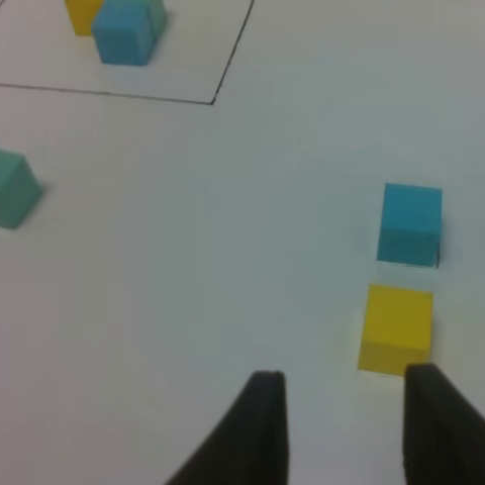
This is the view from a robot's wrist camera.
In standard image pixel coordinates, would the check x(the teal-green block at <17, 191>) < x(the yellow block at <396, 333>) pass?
yes
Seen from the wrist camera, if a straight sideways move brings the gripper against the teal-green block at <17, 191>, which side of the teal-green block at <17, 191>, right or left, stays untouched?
left
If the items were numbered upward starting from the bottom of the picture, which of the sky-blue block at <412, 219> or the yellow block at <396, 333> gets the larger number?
the sky-blue block
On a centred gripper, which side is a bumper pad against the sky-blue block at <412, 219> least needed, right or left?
left
